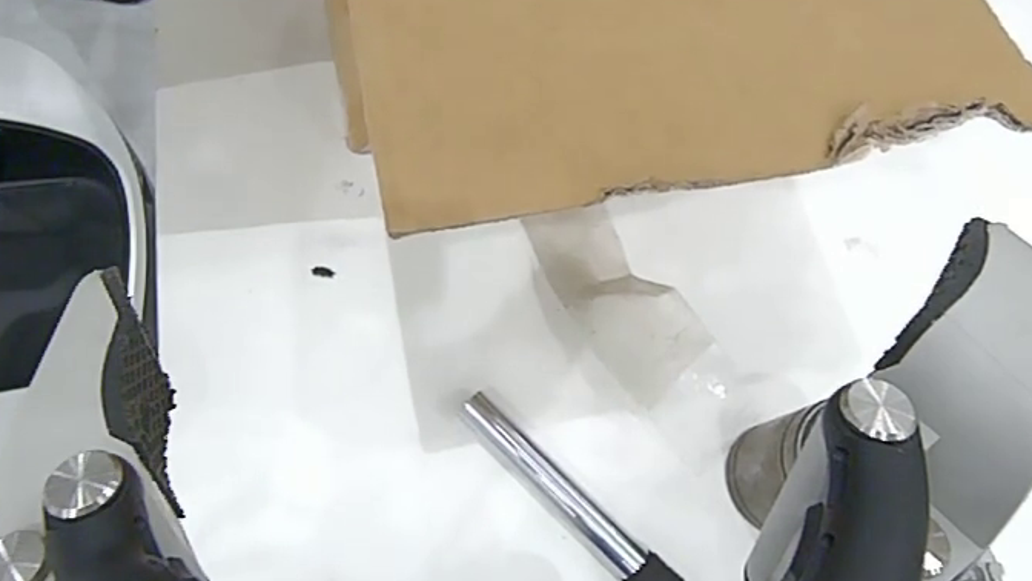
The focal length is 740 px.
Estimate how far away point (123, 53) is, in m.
1.11
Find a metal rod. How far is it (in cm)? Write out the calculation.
Location: (519, 457)
Opposite edges: (466, 401), (638, 570)
Size in the image = sqrt((638 - 466)^2 + (570 - 401)^2) = 241 px
True size: about 10.3 cm
Distance from the camera = focal length * true size / size in the image = 740 * 10.3 / 241 = 31.6 cm
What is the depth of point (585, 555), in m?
0.32
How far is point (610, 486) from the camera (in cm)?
33.2
